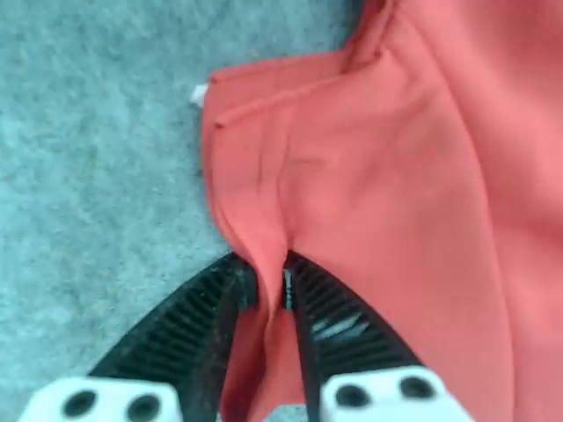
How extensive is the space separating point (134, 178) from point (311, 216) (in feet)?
0.17

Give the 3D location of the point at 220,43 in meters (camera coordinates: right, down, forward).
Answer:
(-0.017, -0.041, 0.096)

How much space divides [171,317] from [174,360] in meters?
0.01

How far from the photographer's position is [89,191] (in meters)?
0.11

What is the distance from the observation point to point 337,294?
0.349ft

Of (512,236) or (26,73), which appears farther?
(512,236)

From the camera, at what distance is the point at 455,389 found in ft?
0.47

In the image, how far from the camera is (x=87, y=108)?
0.10 meters

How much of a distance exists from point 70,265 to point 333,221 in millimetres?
80

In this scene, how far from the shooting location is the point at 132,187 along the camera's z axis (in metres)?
0.11

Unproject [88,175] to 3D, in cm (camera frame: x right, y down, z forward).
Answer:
(-5.4, -1.0, 10.8)

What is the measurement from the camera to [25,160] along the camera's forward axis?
0.345ft

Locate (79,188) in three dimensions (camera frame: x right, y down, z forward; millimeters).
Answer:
(-58, -6, 109)

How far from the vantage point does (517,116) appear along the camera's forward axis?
0.12 meters

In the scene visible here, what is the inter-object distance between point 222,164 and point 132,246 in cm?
3.7

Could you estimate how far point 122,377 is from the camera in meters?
0.08

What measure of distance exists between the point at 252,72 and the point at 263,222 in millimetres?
43

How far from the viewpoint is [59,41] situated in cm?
9.4

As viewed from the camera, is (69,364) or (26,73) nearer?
(26,73)
